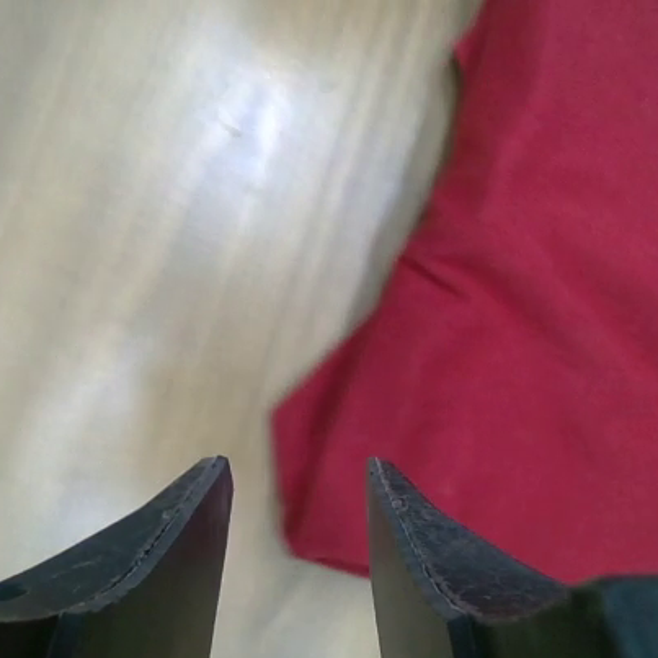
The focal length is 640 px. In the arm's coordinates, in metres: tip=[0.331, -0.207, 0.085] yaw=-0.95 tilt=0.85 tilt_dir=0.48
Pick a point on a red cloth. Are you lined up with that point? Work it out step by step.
Red cloth: pixel (595, 360)
Going straight down, the gripper lands at: (271, 439)
Offset right in the image ~ 0.113 m
Offset up in the image ~ 0.026 m
Image right, in the arm's axes = (cos(yaw), sin(yaw)) = (cos(-0.95), sin(-0.95)) = (0.582, -0.813)
Image up, in the arm's axes = (-sin(yaw), cos(yaw)) = (0.813, 0.582)
Move = offset right * image right + offset up * image up = 0.113 * (0.582, -0.813) + 0.026 * (0.813, 0.582) = (0.087, -0.077) m
New position = tip + move = (0.331, -0.207) + (0.087, -0.077) = (0.418, -0.284) m
Distance to move = sqrt(0.087**2 + (-0.077)**2) = 0.116 m
Lined up (within 0.02 m)? 0.116 >= 0.02, so no
